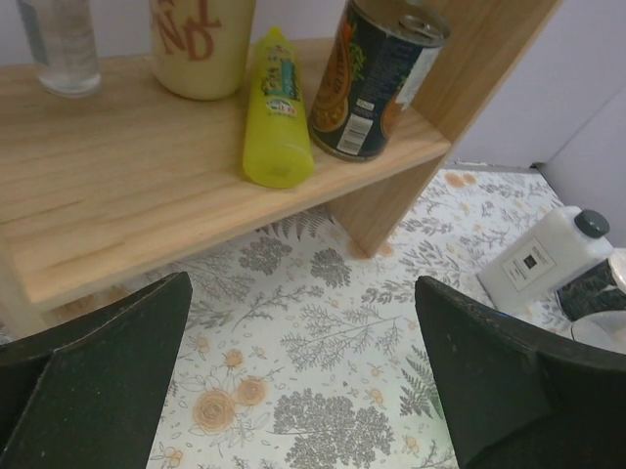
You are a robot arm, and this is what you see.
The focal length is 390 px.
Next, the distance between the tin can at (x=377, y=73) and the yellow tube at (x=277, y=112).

Just about 2.9 in.

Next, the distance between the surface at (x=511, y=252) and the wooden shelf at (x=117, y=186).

Just about 19.5 in.

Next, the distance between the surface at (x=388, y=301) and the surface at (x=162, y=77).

Just about 14.8 in.

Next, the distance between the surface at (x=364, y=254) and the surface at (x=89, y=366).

Just about 19.2 in.

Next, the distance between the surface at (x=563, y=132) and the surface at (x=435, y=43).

Just about 28.0 in.

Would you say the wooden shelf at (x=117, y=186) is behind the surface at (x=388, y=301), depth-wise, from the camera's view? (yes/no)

No.

